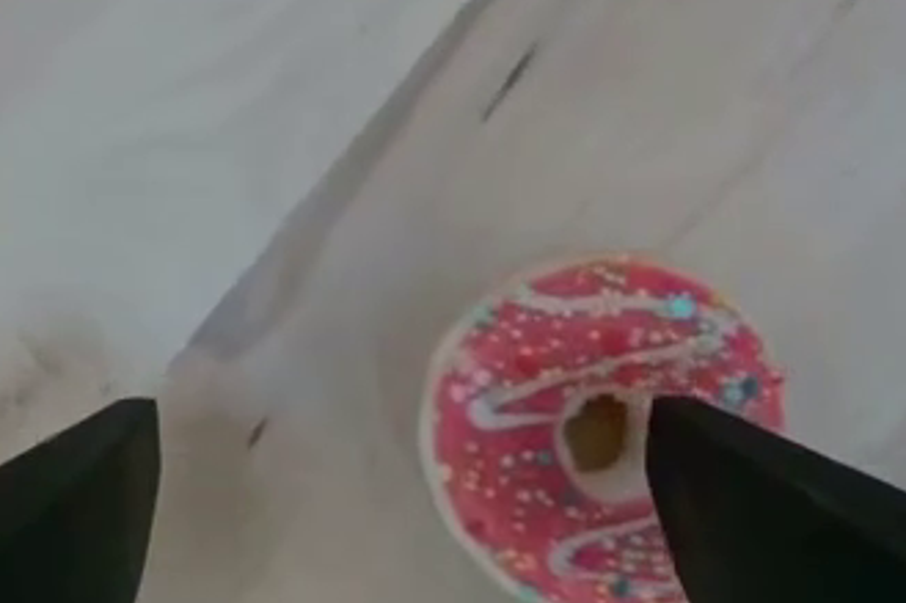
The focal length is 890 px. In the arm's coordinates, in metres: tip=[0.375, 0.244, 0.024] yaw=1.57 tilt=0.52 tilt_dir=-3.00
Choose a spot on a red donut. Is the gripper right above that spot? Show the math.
Red donut: at (598, 436)
Where the gripper would land: (411, 440)
Gap right in the image ≈ 0.027 m
Gap up in the image ≈ 0.001 m
Image right, in the arm's axes = (cos(yaw), sin(yaw)) = (cos(1.57), sin(1.57)) = (0.001, 1.000)
Image up, in the arm's axes = (-sin(yaw), cos(yaw)) = (-1.000, 0.001)
Move = gap right × image right + gap up × image up = 0.027 × (0.001, 1.000) + 0.001 × (-1.000, 0.001) = (-0.001, 0.027) m
Goal = tip + move = (0.375, 0.244) + (-0.001, 0.027) = (0.374, 0.271) m
Length of the move = √((-0.001)² + 0.027²) = 0.027 m
Lined up (within 0.02 m)? 0.027 ≥ 0.02, so no
